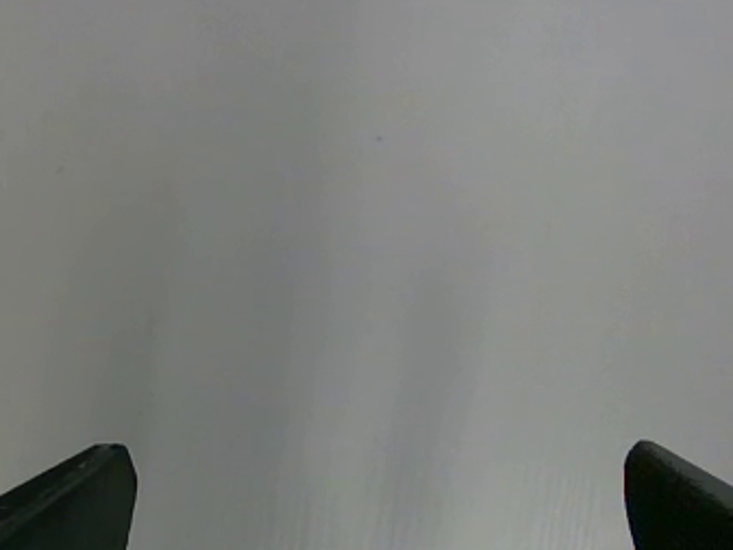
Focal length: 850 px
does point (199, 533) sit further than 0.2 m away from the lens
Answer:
yes
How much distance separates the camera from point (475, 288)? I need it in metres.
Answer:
Somewhere near 0.371 m.
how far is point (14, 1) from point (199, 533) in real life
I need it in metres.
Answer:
roughly 0.237 m
